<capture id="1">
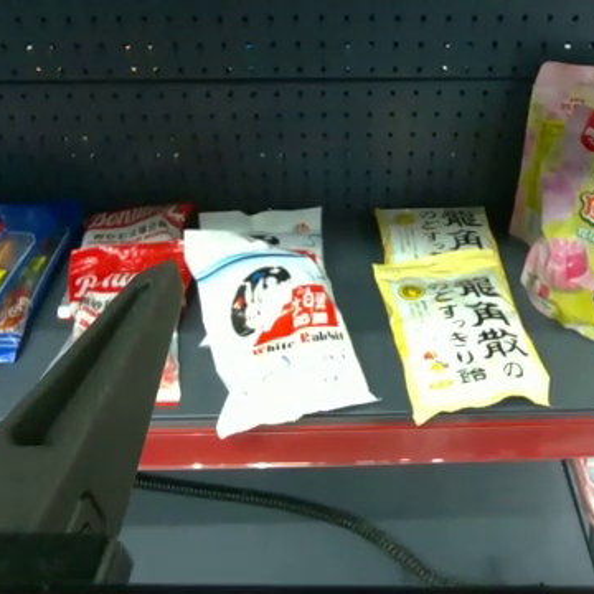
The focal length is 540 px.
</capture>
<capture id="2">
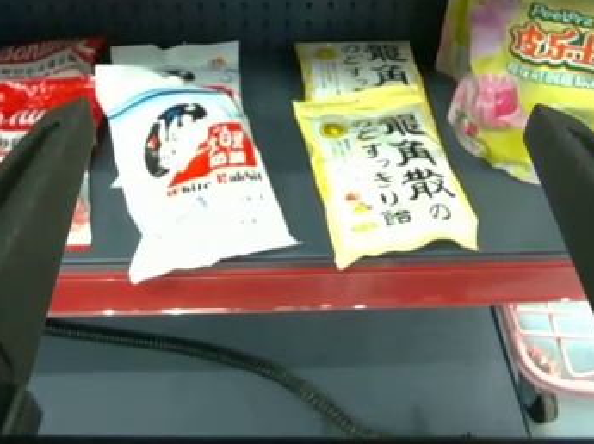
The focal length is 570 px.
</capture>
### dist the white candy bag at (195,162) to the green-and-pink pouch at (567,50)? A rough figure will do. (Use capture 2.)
approximately 12 inches

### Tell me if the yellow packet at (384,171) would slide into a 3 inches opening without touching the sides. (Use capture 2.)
no

